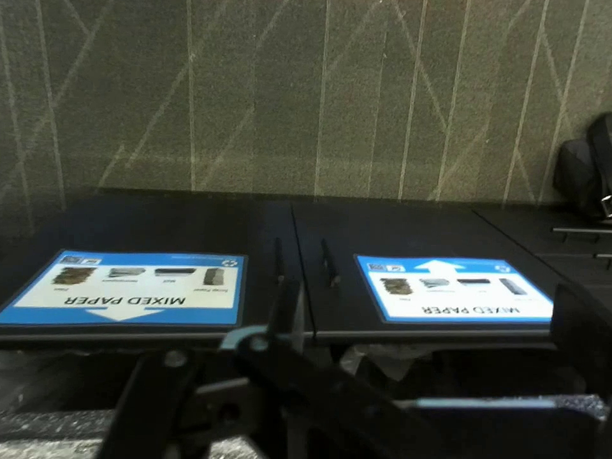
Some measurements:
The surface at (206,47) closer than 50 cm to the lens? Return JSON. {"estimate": false}
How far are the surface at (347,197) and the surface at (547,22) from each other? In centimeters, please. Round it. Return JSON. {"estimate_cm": 64}
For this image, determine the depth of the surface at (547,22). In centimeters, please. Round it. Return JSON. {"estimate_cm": 109}
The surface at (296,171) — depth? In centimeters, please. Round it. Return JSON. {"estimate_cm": 119}
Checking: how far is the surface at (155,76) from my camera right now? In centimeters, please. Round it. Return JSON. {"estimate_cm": 110}
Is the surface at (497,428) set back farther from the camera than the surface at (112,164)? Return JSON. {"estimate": false}
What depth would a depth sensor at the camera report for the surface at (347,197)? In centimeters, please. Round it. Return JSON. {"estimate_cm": 122}
